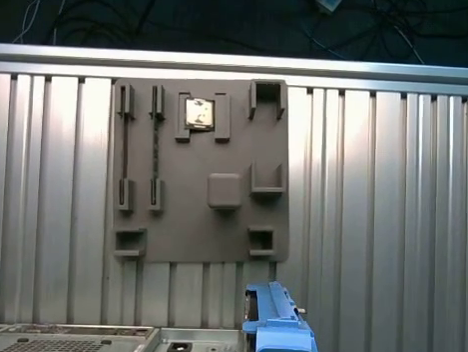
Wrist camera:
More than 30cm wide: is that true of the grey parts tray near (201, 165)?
no

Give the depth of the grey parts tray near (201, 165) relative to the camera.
46.6cm

